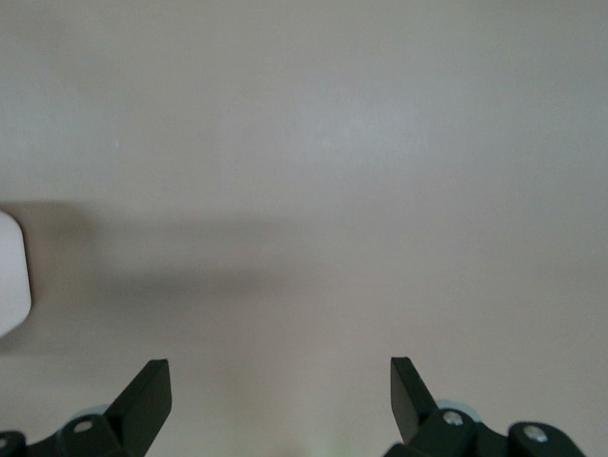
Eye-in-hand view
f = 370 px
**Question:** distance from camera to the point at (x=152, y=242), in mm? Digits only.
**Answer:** 608

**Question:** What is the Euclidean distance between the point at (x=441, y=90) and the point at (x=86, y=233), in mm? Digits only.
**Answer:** 609

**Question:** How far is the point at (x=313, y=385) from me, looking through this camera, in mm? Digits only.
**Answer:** 652

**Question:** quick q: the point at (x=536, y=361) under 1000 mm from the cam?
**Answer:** Yes

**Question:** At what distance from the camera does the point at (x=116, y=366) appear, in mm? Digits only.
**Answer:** 642

